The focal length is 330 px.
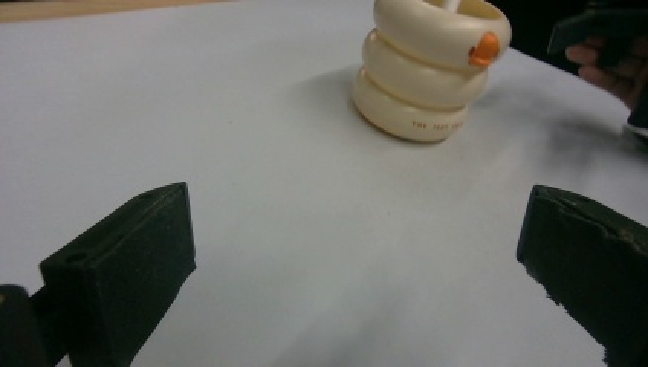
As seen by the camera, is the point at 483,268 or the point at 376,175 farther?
the point at 376,175

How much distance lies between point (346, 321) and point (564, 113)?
1.272 feet

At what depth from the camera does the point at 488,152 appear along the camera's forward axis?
29.6 centimetres

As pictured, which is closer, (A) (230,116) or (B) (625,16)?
(A) (230,116)

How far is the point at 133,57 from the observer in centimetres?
28.7

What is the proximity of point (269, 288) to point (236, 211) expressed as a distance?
52 millimetres

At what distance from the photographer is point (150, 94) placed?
25.4 centimetres

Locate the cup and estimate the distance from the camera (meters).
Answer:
[427,72], 0.233 meters

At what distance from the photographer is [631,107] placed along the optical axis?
33.9cm

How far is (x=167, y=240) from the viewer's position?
76 millimetres

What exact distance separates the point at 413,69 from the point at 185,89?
0.587 ft

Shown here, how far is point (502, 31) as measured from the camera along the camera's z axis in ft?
0.733

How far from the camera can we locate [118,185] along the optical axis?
0.619 ft

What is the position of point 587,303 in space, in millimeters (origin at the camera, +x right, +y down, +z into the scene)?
(55, 25, 69)

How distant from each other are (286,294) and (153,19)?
1.093 ft

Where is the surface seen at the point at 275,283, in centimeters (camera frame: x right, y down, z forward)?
(-2.4, 5.0, 16.7)

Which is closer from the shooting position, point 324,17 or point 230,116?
point 230,116

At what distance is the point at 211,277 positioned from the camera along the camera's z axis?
162mm
